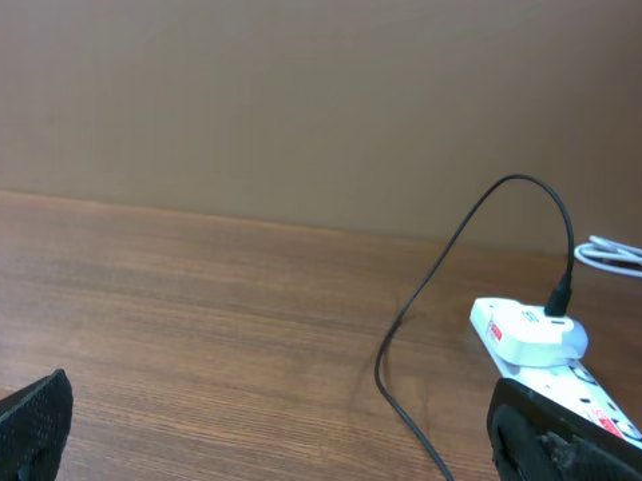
1. Tell me how far into the scene point 153,440 sits, measured from the camera.
(1) 139 mm
(2) 285 mm
2
2. Tell me how far into the scene point 541,438 sits, measured from the camera.
(1) 80 mm
(2) 120 mm
1
3. Tell me how far into the scene point 609,76 sits, measured from the camera.
(1) 528 mm
(2) 2094 mm
(3) 4173 mm
(4) 1051 mm
1
4. Tell me how far into the scene point 20,453 sits, measured from the camera.
(1) 37 mm
(2) 73 mm
2
5. Tell me how far into the scene point 276,174 sits, measured from the camera.
(1) 333 mm
(2) 608 mm
(3) 1110 mm
2
6. Tell me how far into the scene point 423,396 sits, measured from the camera.
(1) 352 mm
(2) 660 mm
(3) 188 mm
1
7. Depth reading at point 220,278?
(1) 979 mm
(2) 479 mm
2
8. Can you estimate how far point 609,76 is from point 276,174?
(1) 232 mm
(2) 414 mm
2
